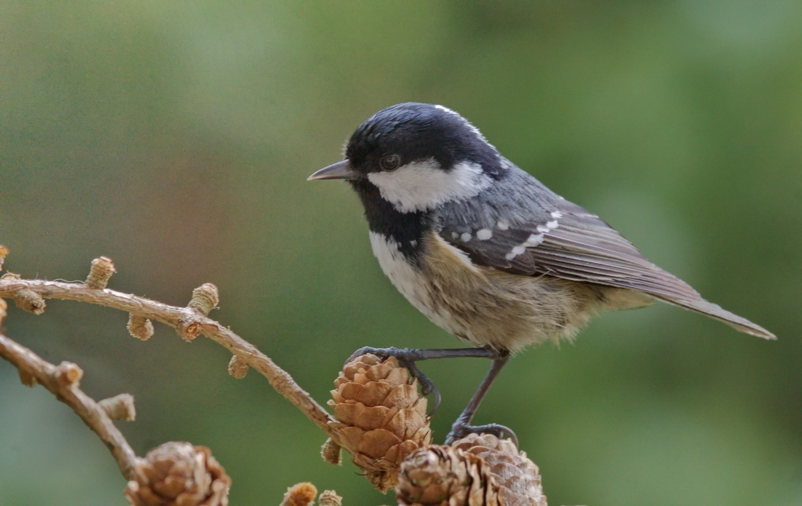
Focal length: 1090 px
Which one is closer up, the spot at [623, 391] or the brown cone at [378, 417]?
The brown cone at [378, 417].

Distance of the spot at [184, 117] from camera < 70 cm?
Yes.

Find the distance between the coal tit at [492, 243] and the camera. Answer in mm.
283 mm.

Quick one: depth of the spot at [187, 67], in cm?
29.6 cm.

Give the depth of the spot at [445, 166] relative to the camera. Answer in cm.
27.7 cm.

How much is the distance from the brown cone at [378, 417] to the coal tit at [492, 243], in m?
0.099 m.

